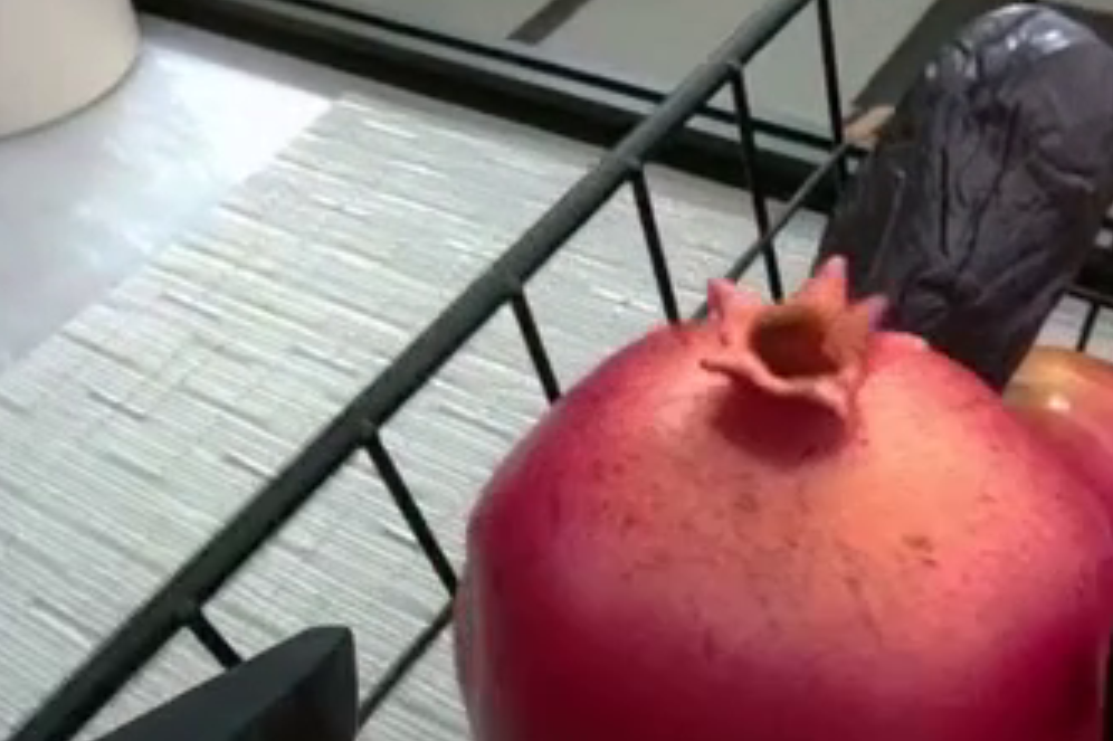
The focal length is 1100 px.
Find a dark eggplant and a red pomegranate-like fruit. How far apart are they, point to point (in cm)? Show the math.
Dark eggplant: pixel (990, 176), depth ≈ 16.9 cm
Red pomegranate-like fruit: pixel (806, 675), depth ≈ 10.0 cm
Offset in the image plane ≈ 7.7 cm
Depth offset = 16.9 − 10.0 = 6.9 cm
Distance = √(offset in the image plane² + depth offset²) = √(7.7² + 6.9²) = 10.3 cm
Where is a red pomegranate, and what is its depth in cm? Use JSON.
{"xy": [584, 739], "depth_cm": 10.7}
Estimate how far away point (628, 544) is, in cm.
10.6
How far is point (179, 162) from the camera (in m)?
0.382
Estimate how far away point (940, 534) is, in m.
0.104
